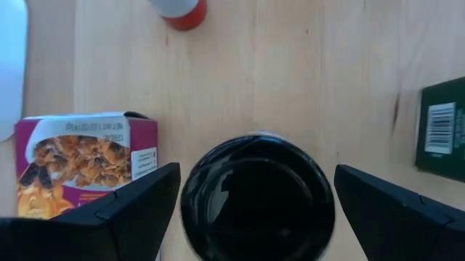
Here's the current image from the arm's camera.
(1) Report the distance the dark green box located at [443, 130] lies ahead of the fingertips along the gripper's heading.
1. 2.1 cm
2. 3.2 cm
Solution: 2. 3.2 cm
(2) How far laterally do the gripper fingers have to travel to be aligned with the maroon box located at [80, 163]?
1. left 10.2 cm
2. right 10.2 cm
Solution: 1. left 10.2 cm
(3) Along the approach vector, what's the offset from the TCP to the maroon box located at [80, 163]?
1. 5.1 cm
2. 1.4 cm
3. 2.7 cm
4. 0.7 cm
Solution: 3. 2.7 cm
(4) For alignment with the dark green box located at [443, 130], would you move the gripper left or right?
1. left
2. right
Solution: 2. right
